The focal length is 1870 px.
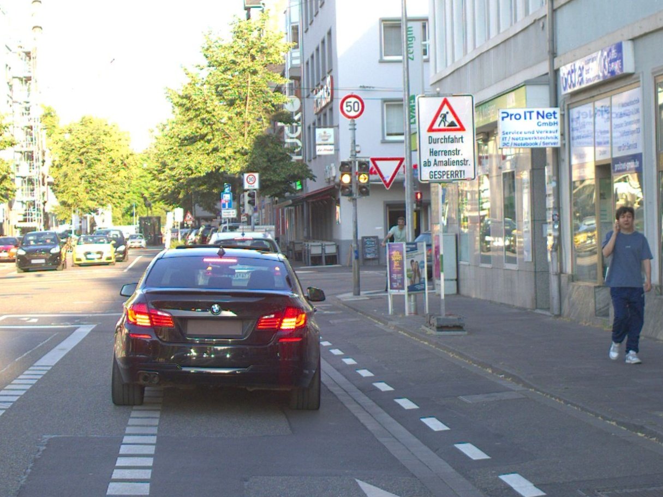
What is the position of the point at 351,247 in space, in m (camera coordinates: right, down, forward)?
(0.78, -0.01, 73.22)

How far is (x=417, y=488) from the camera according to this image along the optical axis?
11931 mm

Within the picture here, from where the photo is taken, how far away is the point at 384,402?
18274 millimetres

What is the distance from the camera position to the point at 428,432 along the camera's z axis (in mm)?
15353

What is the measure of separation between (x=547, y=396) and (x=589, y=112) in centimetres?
1167

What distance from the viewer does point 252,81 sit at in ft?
247

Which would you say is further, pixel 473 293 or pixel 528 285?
pixel 473 293

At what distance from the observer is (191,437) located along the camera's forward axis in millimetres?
14986

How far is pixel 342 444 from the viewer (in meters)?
14.5

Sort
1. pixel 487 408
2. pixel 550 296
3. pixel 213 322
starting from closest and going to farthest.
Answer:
pixel 213 322 < pixel 487 408 < pixel 550 296

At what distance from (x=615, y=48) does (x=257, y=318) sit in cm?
1204

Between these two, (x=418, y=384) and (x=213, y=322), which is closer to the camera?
(x=213, y=322)

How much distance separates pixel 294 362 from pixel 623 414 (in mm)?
2775

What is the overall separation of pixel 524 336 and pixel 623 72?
390 centimetres

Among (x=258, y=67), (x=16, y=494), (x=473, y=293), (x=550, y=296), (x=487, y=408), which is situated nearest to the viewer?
(x=16, y=494)

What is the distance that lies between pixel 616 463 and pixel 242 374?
4.14 m

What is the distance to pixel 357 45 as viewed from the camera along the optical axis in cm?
7212

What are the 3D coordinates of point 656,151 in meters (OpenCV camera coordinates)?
(4.21, -1.25, 24.37)

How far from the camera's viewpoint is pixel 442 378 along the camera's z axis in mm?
20496

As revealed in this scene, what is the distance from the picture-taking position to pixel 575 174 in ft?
97.1

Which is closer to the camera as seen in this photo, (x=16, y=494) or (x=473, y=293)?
(x=16, y=494)

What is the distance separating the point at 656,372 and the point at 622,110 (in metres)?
8.29

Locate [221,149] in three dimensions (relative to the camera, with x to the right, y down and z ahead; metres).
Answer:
(-4.46, -4.00, 76.03)
